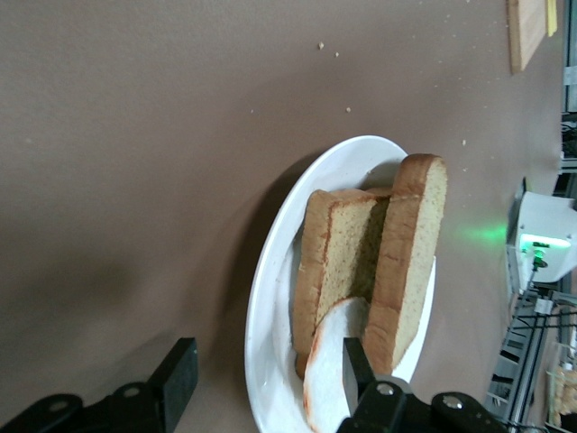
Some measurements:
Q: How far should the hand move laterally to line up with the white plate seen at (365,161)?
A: 60 mm right
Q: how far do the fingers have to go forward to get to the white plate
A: 78 mm
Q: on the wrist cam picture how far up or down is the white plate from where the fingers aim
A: 95 mm up
